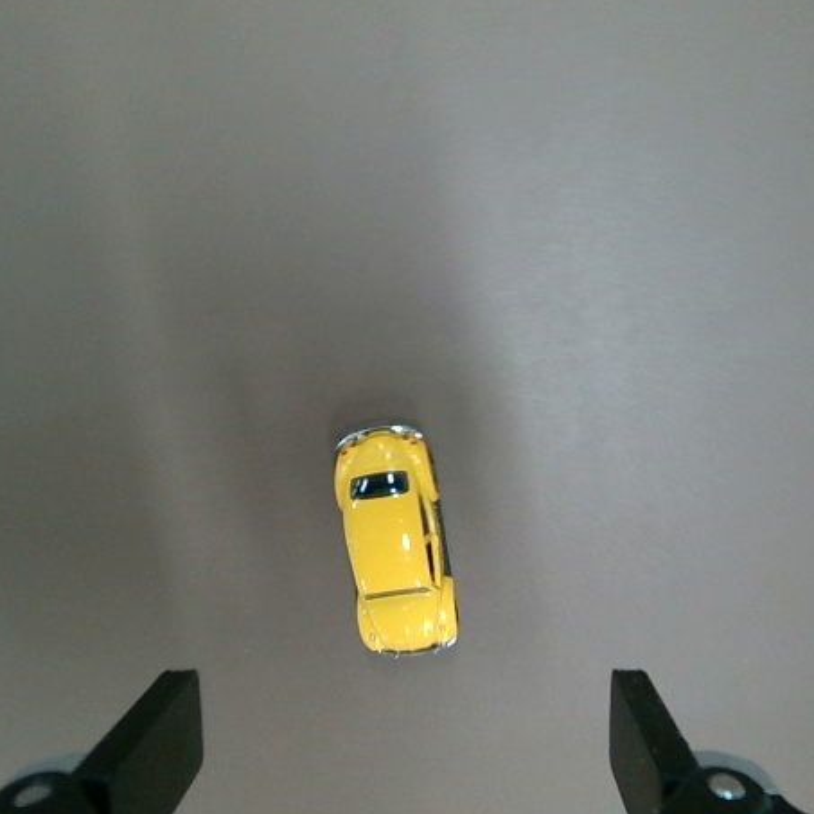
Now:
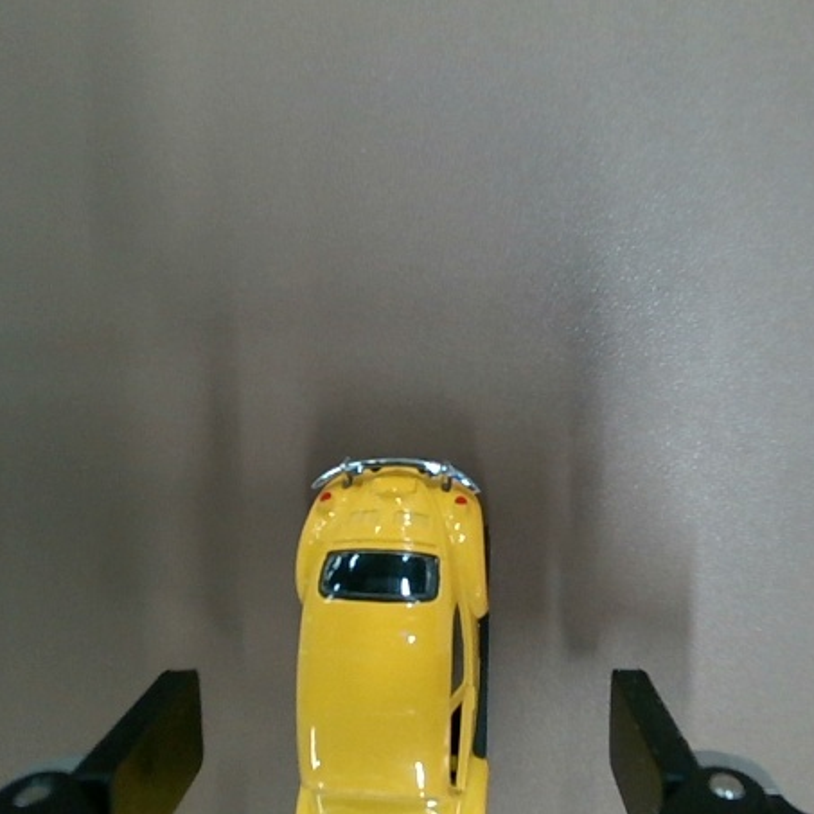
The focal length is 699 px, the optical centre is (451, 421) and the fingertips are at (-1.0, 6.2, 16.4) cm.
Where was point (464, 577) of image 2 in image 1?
[422, 481]
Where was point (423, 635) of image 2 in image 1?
[405, 512]
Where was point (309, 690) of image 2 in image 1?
[353, 548]
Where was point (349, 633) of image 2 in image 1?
[369, 517]
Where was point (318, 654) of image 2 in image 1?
[355, 530]
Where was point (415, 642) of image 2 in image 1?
[402, 516]
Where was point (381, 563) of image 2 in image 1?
[379, 480]
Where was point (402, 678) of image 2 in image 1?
[399, 534]
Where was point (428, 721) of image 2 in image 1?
[415, 552]
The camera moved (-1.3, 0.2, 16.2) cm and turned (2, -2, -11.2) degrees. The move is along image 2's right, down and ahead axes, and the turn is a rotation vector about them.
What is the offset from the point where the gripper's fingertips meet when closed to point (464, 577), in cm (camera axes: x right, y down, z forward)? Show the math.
In image 1: (422, 481)
Lens distortion: small
With the camera's turn undone = (422, 481) rotated by (-2, 2, 11.2) degrees = (433, 501)
Shift in y = 501 - 577 = -76 px
Pixels from centre = 501 - 421 = 80 px
Depth = (focal length × move down - pixels from centre × move ahead) / shift = (699 × 0.2 - 80 × 16.2) / (-76) = (139.8 - 1296) / (-76) = -1156.2 / (-76) = 15.2 cm
Right of the camera = (x - centre x) × depth / focal length = (464 - 451) × 15.2 / 699 = 0.3 cm
Down from the camera = (y - centre y) × depth / focal length = (577 - 421) × 15.2 / 699 = 3.4 cm
From the fingertips = (right, down, depth) - fingertips = (0.3, 3.4, 15.2) - (-1.0, 6.2, 16.4) = (1.3, -2.8, -1.2) cm
Is that point where the fingertips would close? no
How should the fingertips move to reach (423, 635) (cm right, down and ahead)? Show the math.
In image 1: (405, 512)
Lens distortion: small
With the camera's turn undone = (405, 512) rotated by (-2, 2, 11.2) degrees = (410, 528)
Shift in y = 528 - 635 = -107 px
Pixels from centre = 528 - 421 = 107 px
Depth = (focal length × move down - pixels from centre × move ahead) / shift = (699 × 0.2 - 107 × 16.2) / (-107) = (139.8 - 1733.4) / (-107) = -1593.6 / (-107) = 14.9 cm
Right of the camera = (x - centre x) × depth / focal length = (423 - 451) × 14.9 / 699 = -0.6 cm
Down from the camera = (y - centre y) × depth / focal length = (635 - 421) × 14.9 / 699 = 4.6 cm
From the fingertips = (right, down, depth) - fingertips = (-0.6, 4.6, 14.9) - (-1.0, 6.2, 16.4) = (0.4, -1.6, -1.5) cm
Is that point where the fingertips would close? maybe
